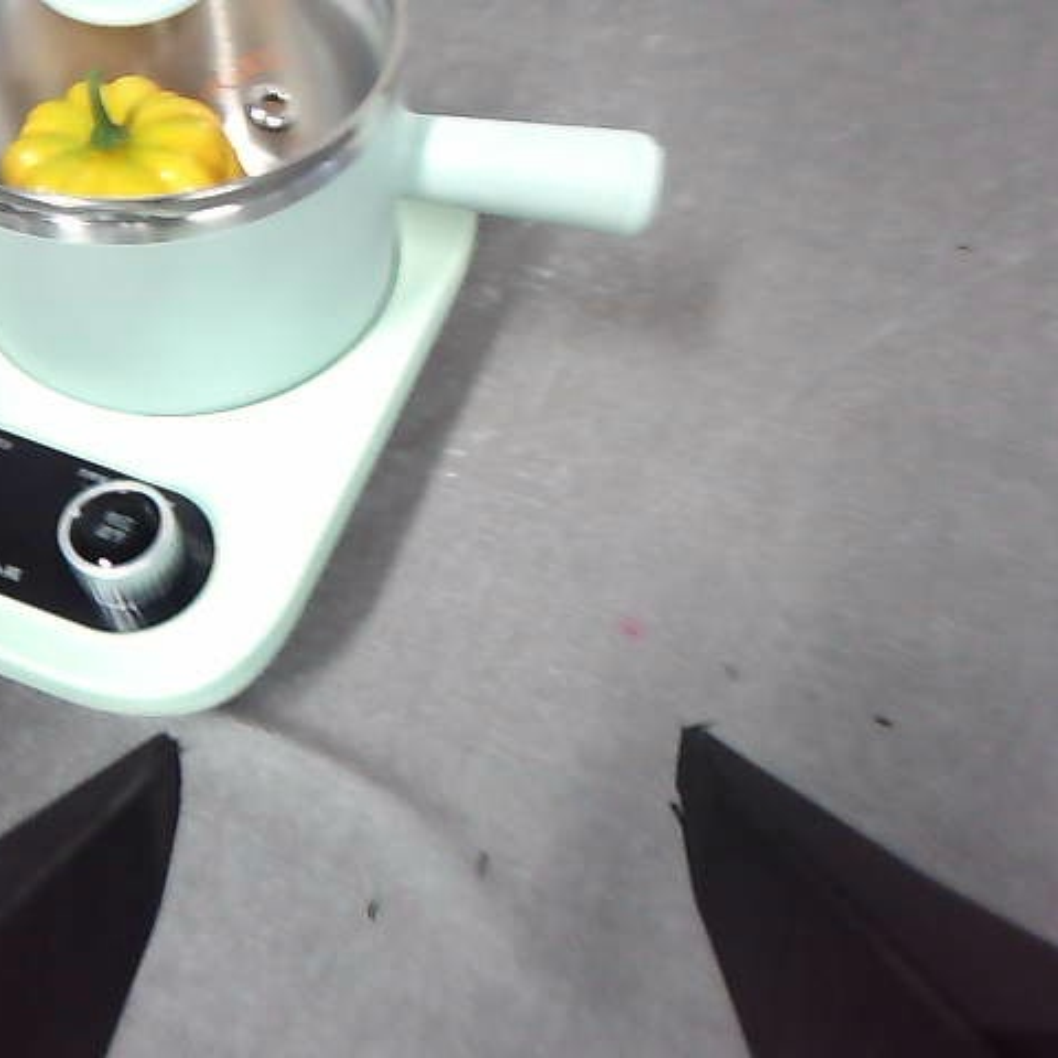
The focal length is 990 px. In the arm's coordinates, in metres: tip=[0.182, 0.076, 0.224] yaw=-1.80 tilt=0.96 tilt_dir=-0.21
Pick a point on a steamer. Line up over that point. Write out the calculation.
Steamer: at (164, 296)
Going straight down, the gripper lands at: (439, 1011)
Error right in the picture ≈ -0.077 m
Error up in the picture ≈ 0.166 m
Picture right, in the arm's axes = (cos(yaw), sin(yaw)) = (cos(-1.80), sin(-1.80)) = (-0.227, -0.974)
Picture up, in the arm's axes = (-sin(yaw), cos(yaw)) = (0.974, -0.227)
Move = error right × picture right + error up × picture up = -0.077 × (-0.227, -0.974) + 0.166 × (0.974, -0.227) = (0.179, 0.037) m
Target = tip + move = (0.182, 0.076) + (0.179, 0.037) = (0.361, 0.113) m
Distance to move = √(0.179² + 0.037²) = 0.183 m
Lined up before moving (within 0.02 m)? 0.183 ≥ 0.02, so no
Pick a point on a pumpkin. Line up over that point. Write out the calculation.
Pumpkin: at (122, 137)
Going straight down, the gripper lands at: (439, 1011)
Error right in the picture ≈ -0.101 m
Error up in the picture ≈ 0.237 m
Picture right, in the arm's axes = (cos(yaw), sin(yaw)) = (cos(-1.80), sin(-1.80)) = (-0.227, -0.974)
Picture up, in the arm's axes = (-sin(yaw), cos(yaw)) = (0.974, -0.227)
Move = error right × picture right + error up × picture up = -0.101 × (-0.227, -0.974) + 0.237 × (0.974, -0.227) = (0.254, 0.045) m
Target = tip + move = (0.182, 0.076) + (0.254, 0.045) = (0.436, 0.121) m
Distance to move = √(0.254² + 0.045²) = 0.258 m
Lined up before moving (within 0.02 m)? 0.258 ≥ 0.02, so no
